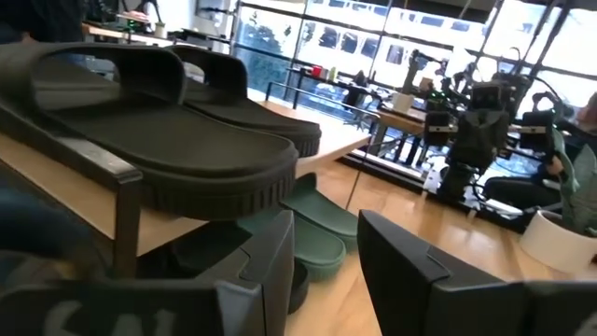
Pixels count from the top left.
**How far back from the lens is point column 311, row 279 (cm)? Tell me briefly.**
The depth of point column 311, row 279 is 35 cm.

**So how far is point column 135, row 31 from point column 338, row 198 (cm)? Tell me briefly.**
Point column 135, row 31 and point column 338, row 198 are 346 cm apart.

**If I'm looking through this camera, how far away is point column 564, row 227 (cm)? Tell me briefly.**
The estimated depth of point column 564, row 227 from the camera is 55 cm.

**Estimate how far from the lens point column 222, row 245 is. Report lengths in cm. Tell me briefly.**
Seen from the camera, point column 222, row 245 lies at a depth of 33 cm.

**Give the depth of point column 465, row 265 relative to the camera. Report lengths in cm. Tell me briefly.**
Point column 465, row 265 is at a depth of 6 cm.

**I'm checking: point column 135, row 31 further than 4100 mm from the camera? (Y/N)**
N

